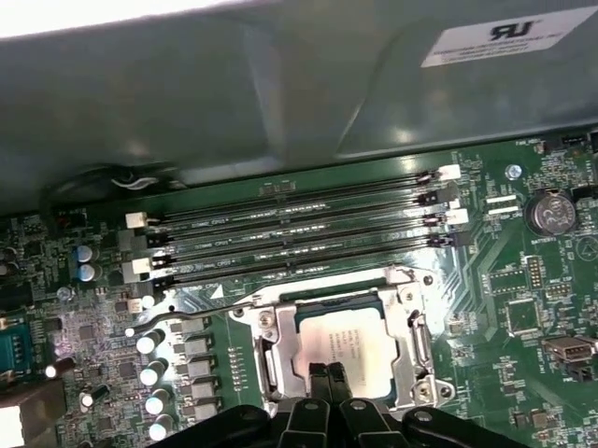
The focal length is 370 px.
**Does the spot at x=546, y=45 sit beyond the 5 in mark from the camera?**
No.

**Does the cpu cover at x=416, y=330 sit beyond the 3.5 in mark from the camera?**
Yes.

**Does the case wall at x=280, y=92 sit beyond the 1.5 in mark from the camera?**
Yes.

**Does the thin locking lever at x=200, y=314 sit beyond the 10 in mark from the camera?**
No.

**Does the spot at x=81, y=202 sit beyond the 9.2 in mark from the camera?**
No.

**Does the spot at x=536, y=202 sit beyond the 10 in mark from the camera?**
No.

